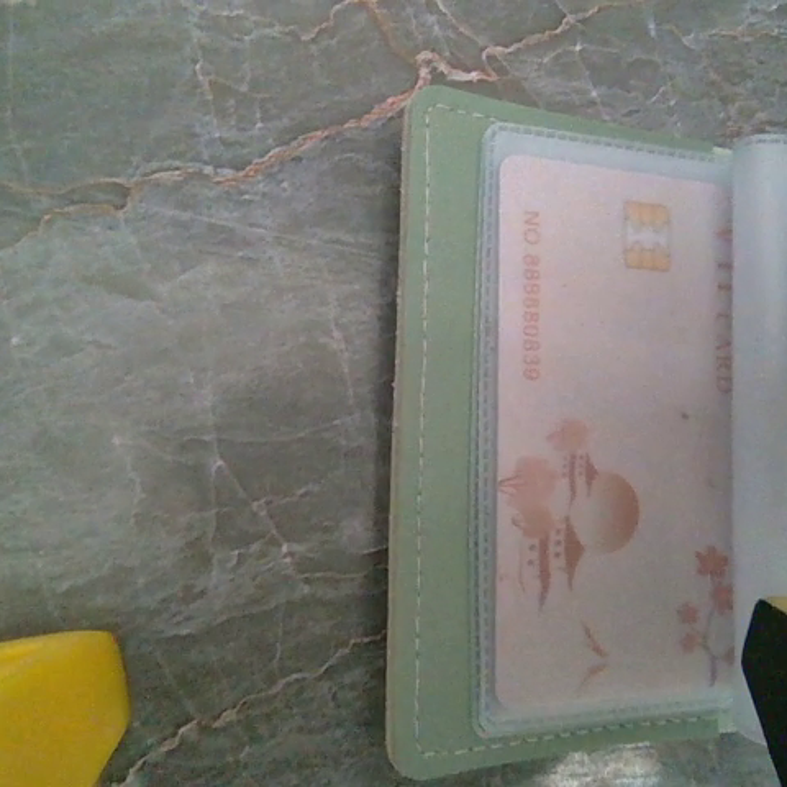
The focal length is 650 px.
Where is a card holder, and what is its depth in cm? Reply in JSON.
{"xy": [435, 492], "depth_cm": 9.7}
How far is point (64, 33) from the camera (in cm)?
9.8
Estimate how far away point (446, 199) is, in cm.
10.0
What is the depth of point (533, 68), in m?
0.115
